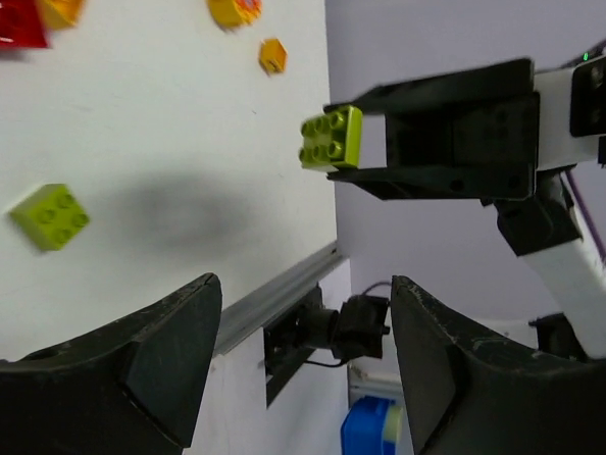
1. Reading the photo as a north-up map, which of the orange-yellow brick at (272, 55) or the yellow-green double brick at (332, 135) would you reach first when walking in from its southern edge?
The yellow-green double brick
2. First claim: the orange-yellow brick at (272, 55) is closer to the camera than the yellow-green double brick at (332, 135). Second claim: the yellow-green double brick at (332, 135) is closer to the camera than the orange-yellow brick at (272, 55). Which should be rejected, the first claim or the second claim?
The first claim
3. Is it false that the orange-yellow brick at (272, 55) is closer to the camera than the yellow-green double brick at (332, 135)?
Yes
